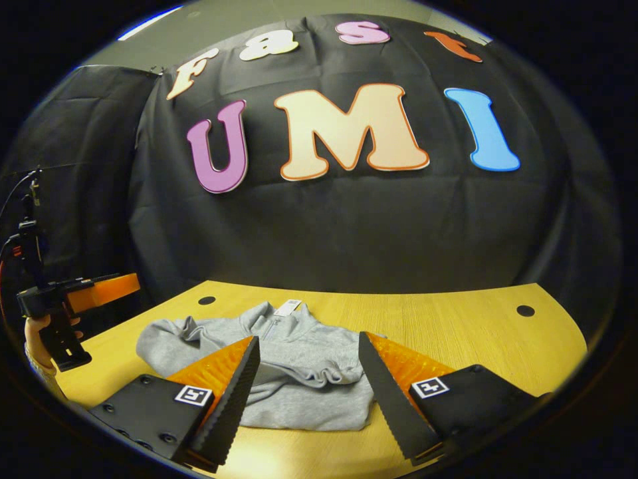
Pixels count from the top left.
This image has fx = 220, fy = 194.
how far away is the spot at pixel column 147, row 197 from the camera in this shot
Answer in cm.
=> 66.3
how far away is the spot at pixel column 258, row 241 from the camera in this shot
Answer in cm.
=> 56.8
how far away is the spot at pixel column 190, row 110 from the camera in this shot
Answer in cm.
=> 52.3
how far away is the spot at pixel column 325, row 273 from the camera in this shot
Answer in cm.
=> 53.6
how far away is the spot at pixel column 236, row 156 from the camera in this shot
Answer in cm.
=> 51.7
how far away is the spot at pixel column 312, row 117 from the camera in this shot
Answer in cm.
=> 44.7
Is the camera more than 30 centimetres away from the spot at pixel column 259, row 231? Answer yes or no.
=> yes
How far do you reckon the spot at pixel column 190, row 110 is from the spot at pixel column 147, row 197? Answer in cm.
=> 44.7
